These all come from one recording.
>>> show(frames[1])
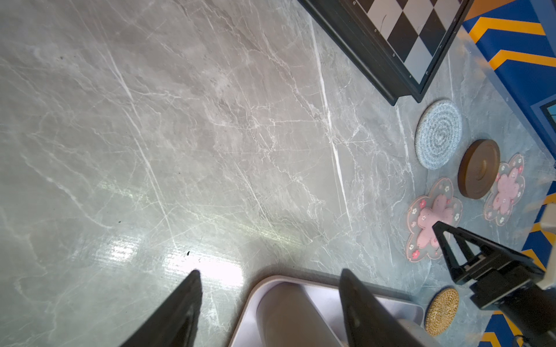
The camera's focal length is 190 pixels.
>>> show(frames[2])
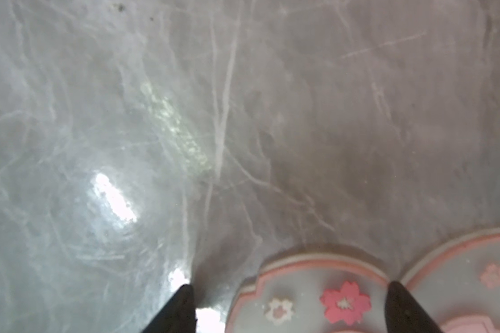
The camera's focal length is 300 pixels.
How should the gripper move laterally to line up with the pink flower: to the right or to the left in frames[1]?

right

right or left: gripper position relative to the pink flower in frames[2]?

left

